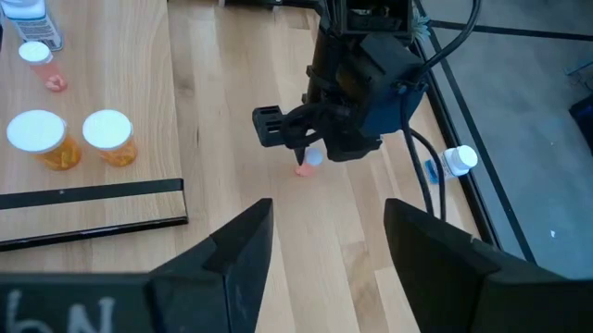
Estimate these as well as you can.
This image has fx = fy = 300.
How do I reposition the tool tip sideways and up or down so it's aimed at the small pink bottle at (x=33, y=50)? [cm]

Left: 30 cm, up: 6 cm

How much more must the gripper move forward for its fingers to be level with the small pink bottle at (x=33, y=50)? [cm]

24 cm

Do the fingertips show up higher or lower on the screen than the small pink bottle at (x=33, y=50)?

Lower

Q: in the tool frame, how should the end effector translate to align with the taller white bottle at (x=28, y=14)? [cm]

Left: 31 cm, up: 9 cm

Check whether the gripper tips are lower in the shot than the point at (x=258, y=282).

No

